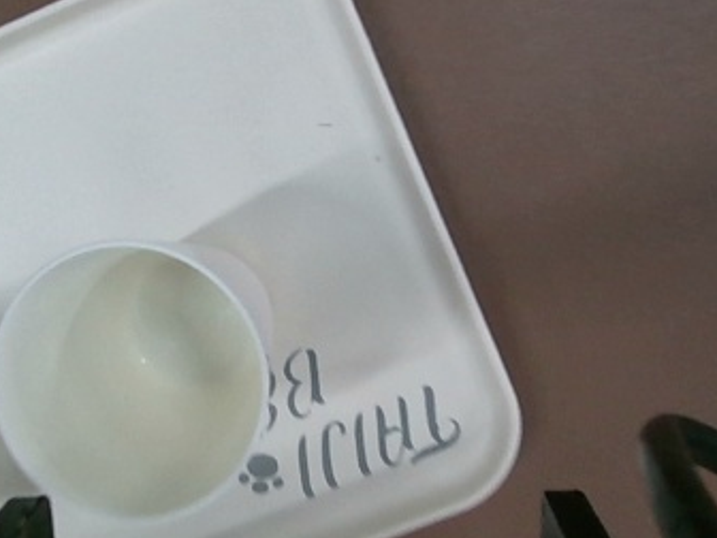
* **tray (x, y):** (370, 201)
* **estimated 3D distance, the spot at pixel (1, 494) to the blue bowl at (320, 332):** not in this picture
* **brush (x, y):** can't see any brush
